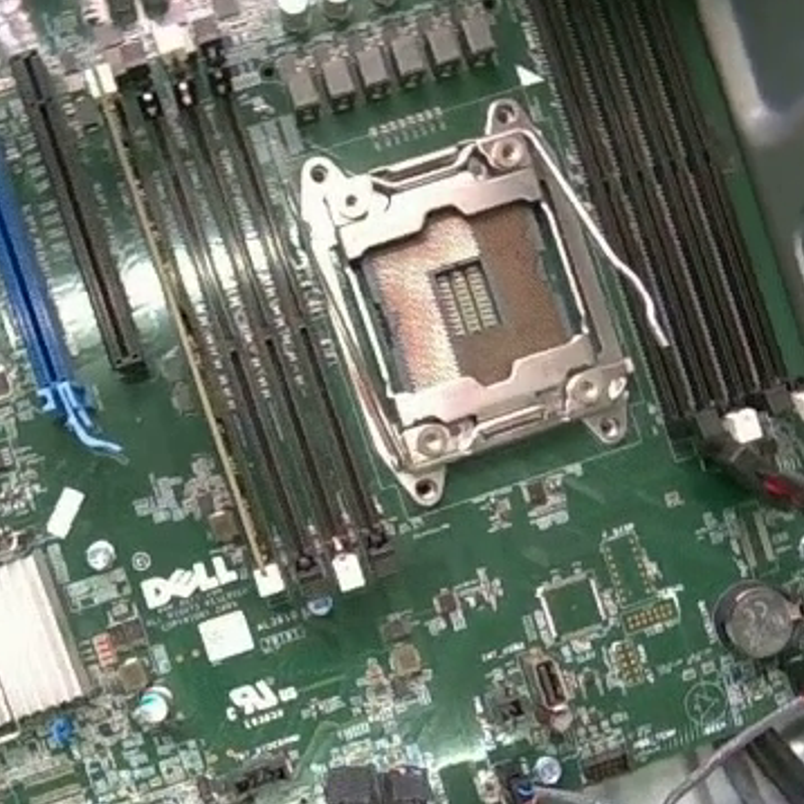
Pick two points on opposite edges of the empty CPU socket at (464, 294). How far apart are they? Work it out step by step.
Physical span ≈ 8.4 cm
Edges: (418, 158), (514, 441)
Apparent span = √((514 - 418)² + (441 - 158)²) = 299 px
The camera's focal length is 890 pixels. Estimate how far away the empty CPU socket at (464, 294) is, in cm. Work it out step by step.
Depth = focal length × physical span / apparent span = 890 × 8.4 / 299 = 25.0 cm
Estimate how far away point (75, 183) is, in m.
0.239
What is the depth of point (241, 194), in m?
0.248
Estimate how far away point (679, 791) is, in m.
0.239
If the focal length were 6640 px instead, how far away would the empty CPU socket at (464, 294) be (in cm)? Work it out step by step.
Depth = focal length × physical span / apparent span = 6640 × 8.4 / 299 = 186.5 cm
